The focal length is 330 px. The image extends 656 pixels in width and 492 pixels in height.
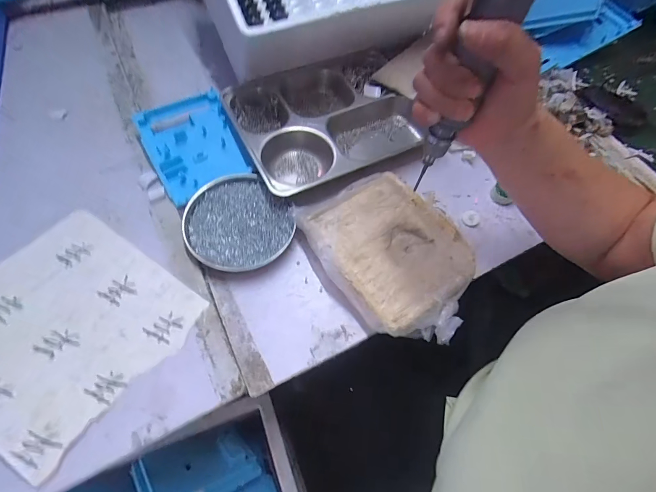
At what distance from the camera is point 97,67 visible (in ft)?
1.811

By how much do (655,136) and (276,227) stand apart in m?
0.646

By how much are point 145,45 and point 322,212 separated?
1.523 feet

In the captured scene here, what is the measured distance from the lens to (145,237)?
411 mm

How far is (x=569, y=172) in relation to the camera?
29.8cm

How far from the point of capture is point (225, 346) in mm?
361

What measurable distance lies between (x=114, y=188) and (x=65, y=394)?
25.6cm

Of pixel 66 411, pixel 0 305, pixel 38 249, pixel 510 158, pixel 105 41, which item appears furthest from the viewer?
pixel 105 41

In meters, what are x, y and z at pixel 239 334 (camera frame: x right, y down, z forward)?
(-0.100, 0.100, 0.370)

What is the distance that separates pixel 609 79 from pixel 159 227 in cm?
80.8

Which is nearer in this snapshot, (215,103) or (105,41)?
(215,103)

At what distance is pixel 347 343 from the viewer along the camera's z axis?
0.374 metres

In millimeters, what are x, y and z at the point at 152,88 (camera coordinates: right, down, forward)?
(-289, -259, 541)

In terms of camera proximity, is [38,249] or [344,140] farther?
[344,140]

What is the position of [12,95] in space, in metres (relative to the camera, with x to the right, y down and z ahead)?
(-0.473, -0.225, 0.493)

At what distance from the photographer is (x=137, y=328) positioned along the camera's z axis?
1.178 feet

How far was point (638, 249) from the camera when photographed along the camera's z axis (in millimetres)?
321

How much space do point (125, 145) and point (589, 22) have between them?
83.7 centimetres

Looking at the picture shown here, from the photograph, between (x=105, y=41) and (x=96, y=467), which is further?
(x=105, y=41)

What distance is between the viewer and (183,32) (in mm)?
597

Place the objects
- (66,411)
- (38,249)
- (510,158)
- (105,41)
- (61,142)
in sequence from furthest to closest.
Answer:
(105,41), (61,142), (38,249), (66,411), (510,158)

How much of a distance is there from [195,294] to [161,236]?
9.4 centimetres

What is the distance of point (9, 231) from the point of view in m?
0.405
